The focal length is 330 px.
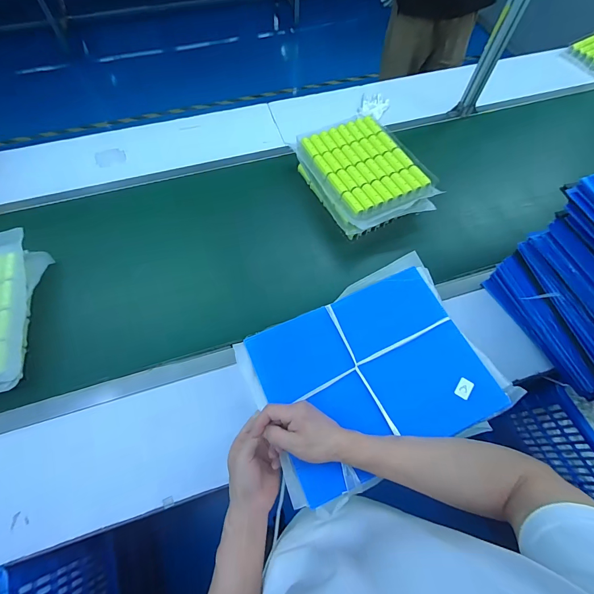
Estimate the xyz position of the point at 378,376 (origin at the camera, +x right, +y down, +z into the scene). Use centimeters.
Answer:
(13.1, 12.8, 52.8)

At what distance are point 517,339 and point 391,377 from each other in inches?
21.51

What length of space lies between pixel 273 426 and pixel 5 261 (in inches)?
34.15

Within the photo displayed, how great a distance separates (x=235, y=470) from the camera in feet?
1.509

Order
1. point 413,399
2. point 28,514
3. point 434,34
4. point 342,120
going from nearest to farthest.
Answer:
point 413,399
point 28,514
point 342,120
point 434,34

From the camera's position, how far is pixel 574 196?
616 mm

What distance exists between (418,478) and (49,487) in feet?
2.523

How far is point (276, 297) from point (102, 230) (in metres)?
0.549

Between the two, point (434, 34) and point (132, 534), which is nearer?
point (132, 534)

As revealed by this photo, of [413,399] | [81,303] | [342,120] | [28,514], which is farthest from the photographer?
[342,120]

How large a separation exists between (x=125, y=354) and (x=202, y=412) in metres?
0.294

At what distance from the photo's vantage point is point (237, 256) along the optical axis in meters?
1.090

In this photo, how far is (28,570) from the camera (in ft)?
2.122

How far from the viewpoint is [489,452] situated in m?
0.390

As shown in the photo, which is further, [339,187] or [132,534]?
[132,534]

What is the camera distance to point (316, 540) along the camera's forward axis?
40.9cm

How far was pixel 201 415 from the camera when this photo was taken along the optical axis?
83.9 cm

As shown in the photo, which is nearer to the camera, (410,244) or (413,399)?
(413,399)

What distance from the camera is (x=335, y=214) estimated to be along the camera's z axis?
0.946 metres

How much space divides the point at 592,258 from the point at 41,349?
124.4 centimetres

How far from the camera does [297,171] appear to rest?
106.4cm

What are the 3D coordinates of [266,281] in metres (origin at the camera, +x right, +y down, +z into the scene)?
(-0.105, -0.054, 1.102)

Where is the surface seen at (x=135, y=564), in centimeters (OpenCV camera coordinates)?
(-53.8, 89.0, 108.2)
